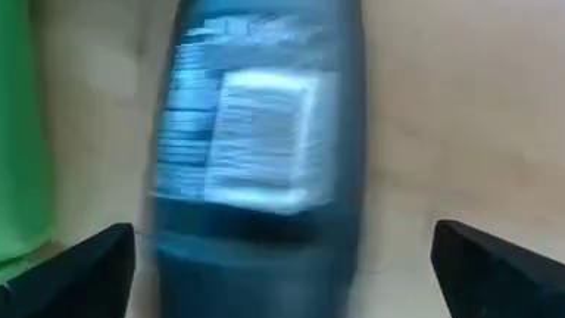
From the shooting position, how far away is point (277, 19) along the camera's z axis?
85mm

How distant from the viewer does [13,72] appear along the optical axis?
0.319ft

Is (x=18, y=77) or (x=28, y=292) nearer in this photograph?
(x=28, y=292)

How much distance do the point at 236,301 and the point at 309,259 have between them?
17 mm

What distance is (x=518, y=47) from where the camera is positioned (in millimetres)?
102

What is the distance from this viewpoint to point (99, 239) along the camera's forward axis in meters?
0.092

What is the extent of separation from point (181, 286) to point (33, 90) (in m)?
0.055

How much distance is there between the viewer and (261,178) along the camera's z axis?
89 millimetres

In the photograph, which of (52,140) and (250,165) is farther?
(52,140)

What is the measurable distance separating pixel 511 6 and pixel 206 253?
0.078 metres

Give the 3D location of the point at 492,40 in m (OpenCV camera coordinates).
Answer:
(0.043, -0.024, 0.102)

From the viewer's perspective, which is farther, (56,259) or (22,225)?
(22,225)

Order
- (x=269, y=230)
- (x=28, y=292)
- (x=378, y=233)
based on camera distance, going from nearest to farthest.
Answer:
(x=28, y=292)
(x=269, y=230)
(x=378, y=233)

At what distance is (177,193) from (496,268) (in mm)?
60

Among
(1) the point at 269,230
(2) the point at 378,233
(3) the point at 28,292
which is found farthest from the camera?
(2) the point at 378,233

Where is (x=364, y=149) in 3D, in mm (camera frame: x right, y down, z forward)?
(17, -2, 102)

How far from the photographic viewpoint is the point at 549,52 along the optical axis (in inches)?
4.01

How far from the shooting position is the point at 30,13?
0.108 meters

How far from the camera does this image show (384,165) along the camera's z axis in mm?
113

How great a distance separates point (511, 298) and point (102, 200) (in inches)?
3.77

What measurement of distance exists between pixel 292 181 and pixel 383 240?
4.0cm

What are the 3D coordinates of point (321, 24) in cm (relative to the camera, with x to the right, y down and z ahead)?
(0.7, -2.4, 8.7)

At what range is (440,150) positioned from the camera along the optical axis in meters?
0.111
